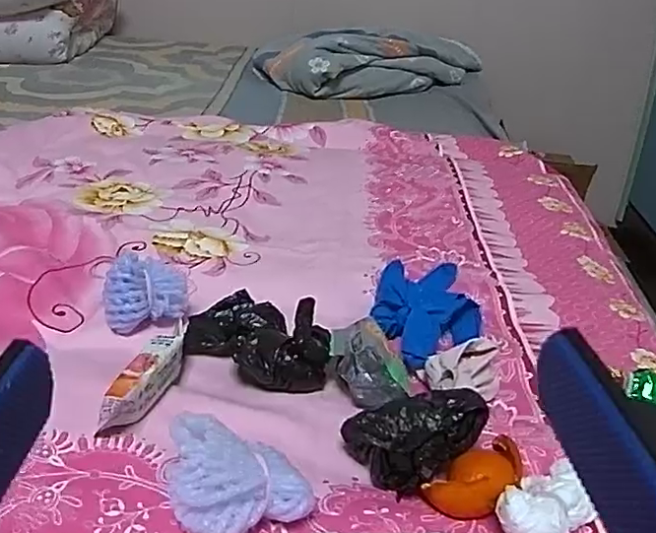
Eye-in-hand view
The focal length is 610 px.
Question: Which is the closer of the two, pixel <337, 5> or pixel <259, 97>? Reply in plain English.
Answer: Of pixel <337, 5> and pixel <259, 97>, the one in front from the camera's view is pixel <259, 97>.

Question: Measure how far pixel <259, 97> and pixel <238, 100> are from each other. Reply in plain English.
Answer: Pixel <259, 97> and pixel <238, 100> are 7 cm apart.

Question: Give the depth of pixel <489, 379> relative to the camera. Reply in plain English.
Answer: The distance from the camera to pixel <489, 379> is 44 cm.

